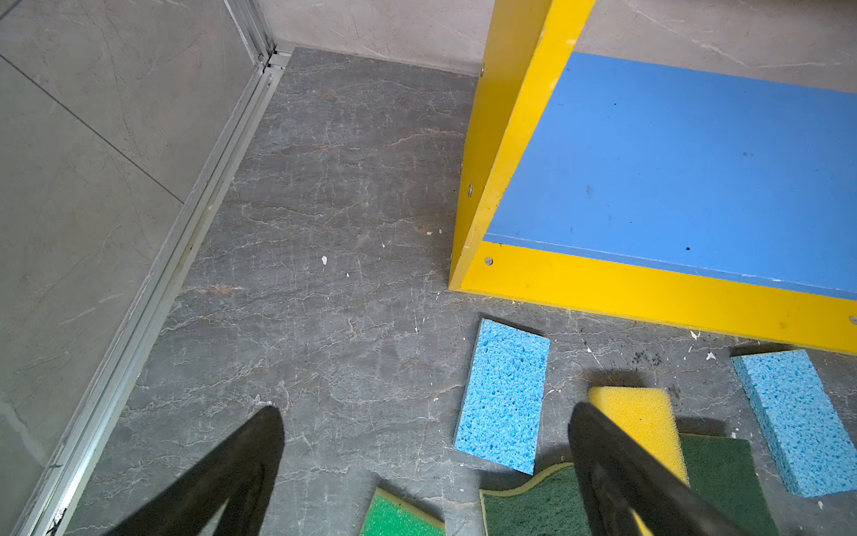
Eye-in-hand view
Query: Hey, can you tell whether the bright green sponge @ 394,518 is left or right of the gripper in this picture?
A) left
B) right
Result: A
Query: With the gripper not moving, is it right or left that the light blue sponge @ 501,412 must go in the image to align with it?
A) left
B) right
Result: A
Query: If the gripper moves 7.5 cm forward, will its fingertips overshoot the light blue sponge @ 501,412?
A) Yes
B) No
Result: B
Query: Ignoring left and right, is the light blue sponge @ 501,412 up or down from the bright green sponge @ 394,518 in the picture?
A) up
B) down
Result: A
